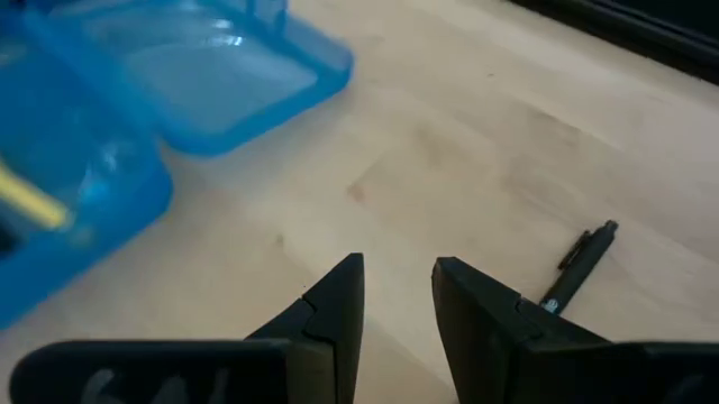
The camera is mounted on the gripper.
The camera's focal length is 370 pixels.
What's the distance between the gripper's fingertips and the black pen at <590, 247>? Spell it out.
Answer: Thirteen centimetres
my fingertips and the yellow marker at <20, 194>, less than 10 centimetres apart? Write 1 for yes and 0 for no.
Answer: 0
